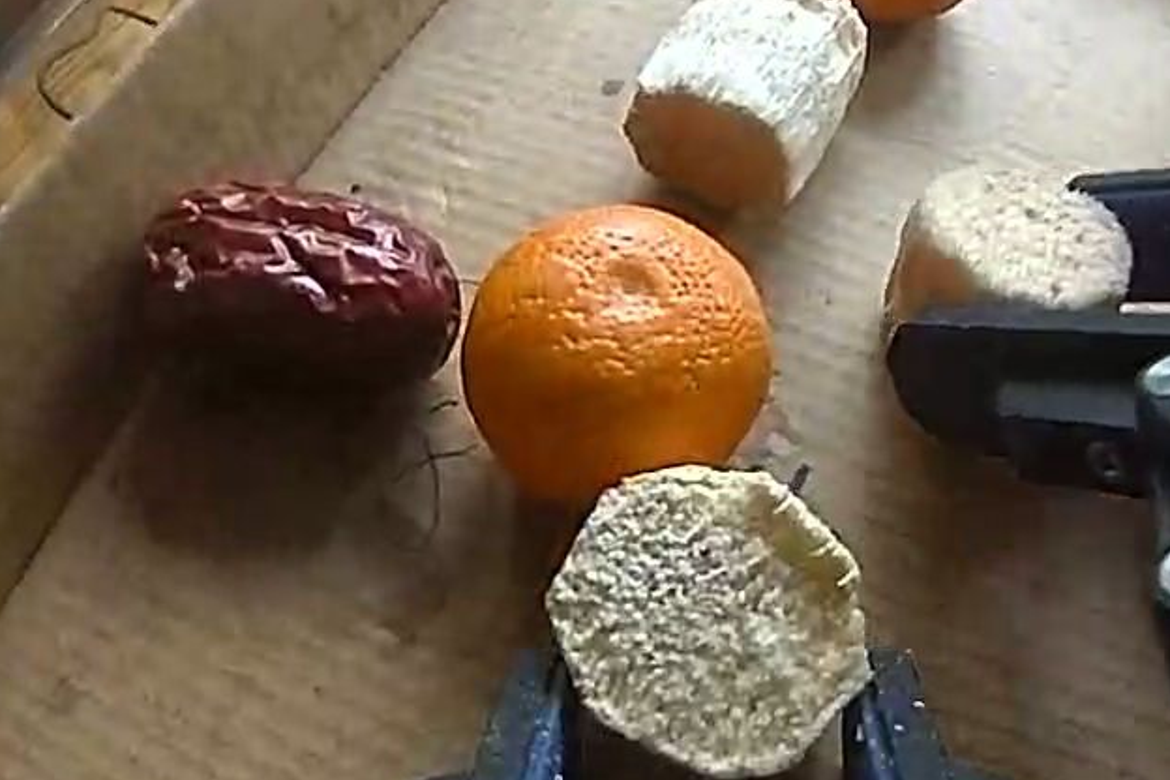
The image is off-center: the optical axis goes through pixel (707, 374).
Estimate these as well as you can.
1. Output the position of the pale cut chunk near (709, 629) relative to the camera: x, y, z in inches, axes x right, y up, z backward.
[0.0, -1.0, -4.4]
